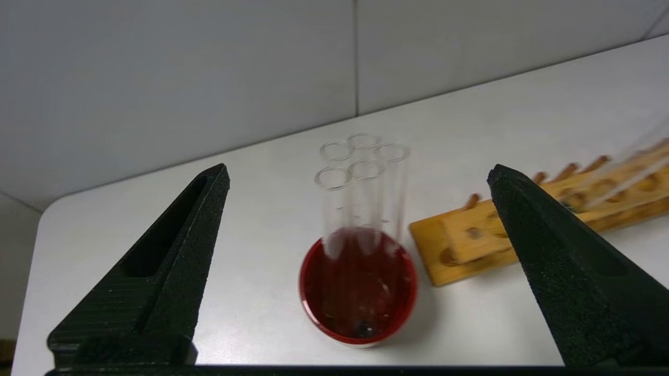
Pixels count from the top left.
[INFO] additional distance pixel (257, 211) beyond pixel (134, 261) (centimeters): 28.5
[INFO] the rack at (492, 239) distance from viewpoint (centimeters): 24.1
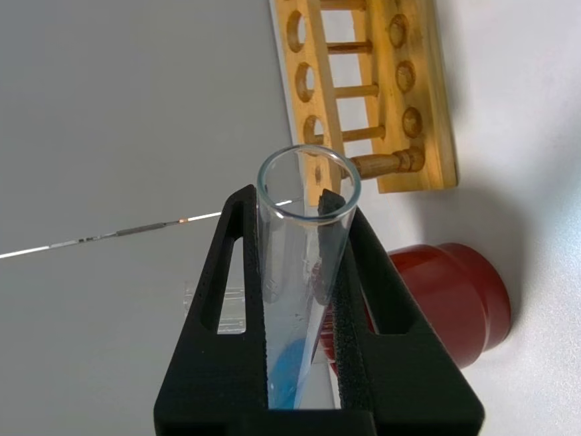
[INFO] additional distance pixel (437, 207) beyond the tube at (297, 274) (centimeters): 18.6
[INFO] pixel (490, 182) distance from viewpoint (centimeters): 25.2
